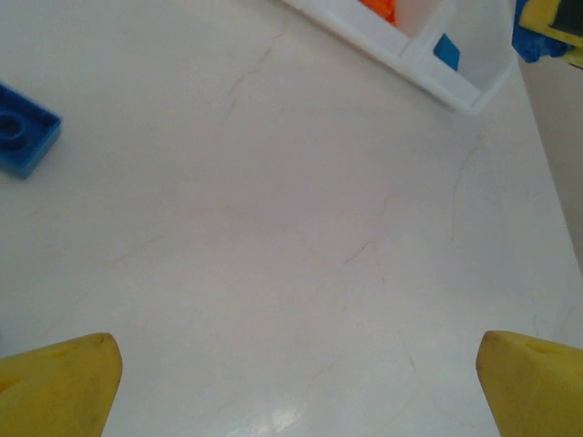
**I need to point straight at the blue lego at x=29, y=127. How much left/right, how much up/down in meters? Leave out the unit. Count right and down as positive.**
-0.130, -0.037

**How far does the arm still need to advance before the fingertips are even with the blue lego at x=29, y=127 in meters? Leave out the unit.**
0.104

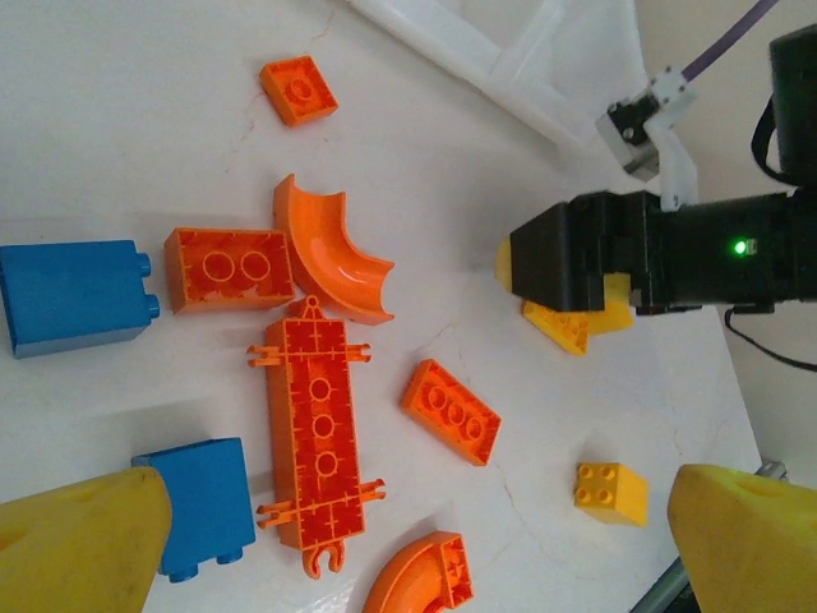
**I need to point straight at the small orange square at x=296, y=88. How much left/right, how much up/down in meters? Leave out the unit. Use signs: + is right and down.**
-0.064, -0.061

**How far does the arm still need to advance before the fingertips are even with the orange arch at x=333, y=271 in meters? Leave out the unit.**
0.167

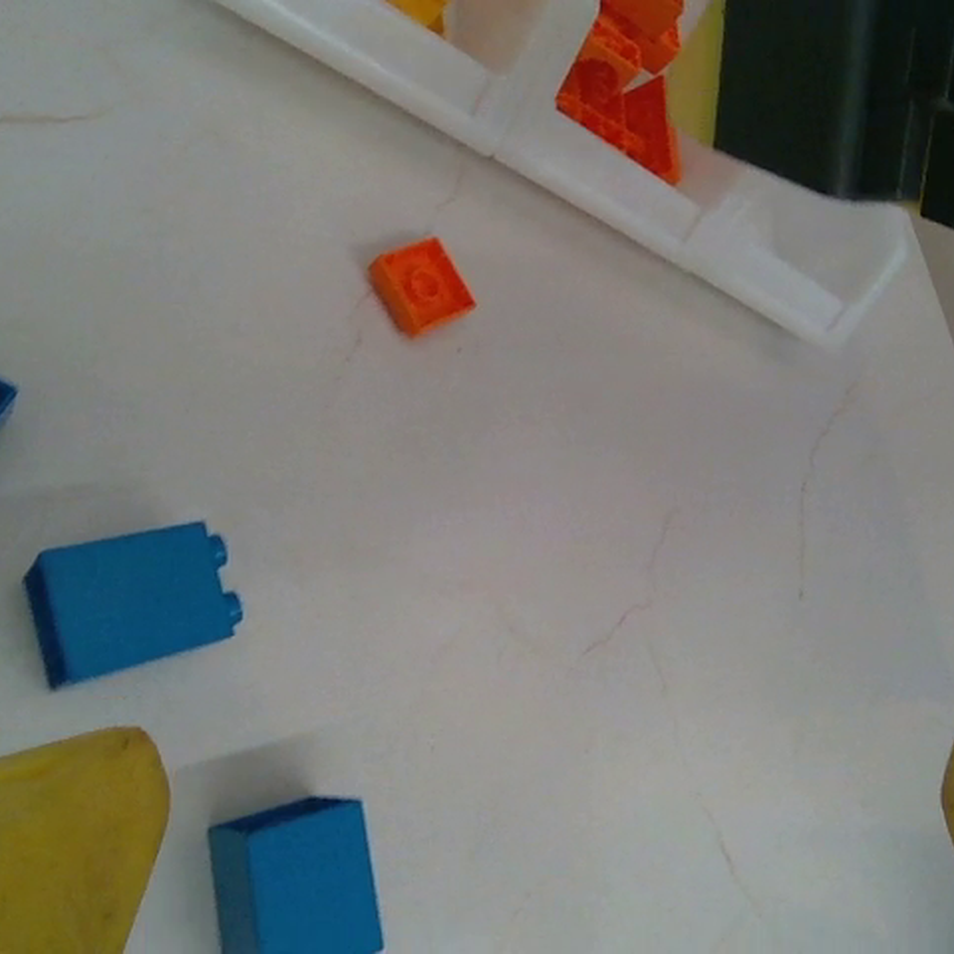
**I need to point straight at the blue brick at x=293, y=875. How much left/right, how much up/down in meters? Leave out the unit. Count right and down as positive.**
-0.063, +0.101

**How far does the arm still need to advance before the fingertips are even with the blue brick at x=293, y=875 in meters? Leave out the unit.**
0.061

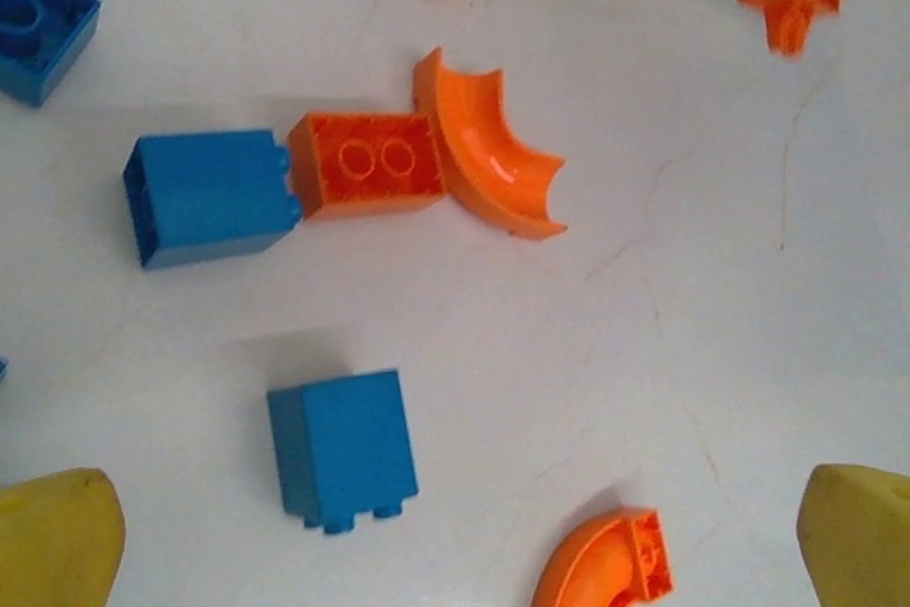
**I need to point straight at the blue brick at x=2, y=16. How much left/right, how much up/down in meters? Leave out the unit. Use signs: + is right and down.**
-0.125, -0.050

**How far does the arm still need to advance before the fingertips are even with the blue brick at x=2, y=16 in meters? Leave out the unit.**
0.124

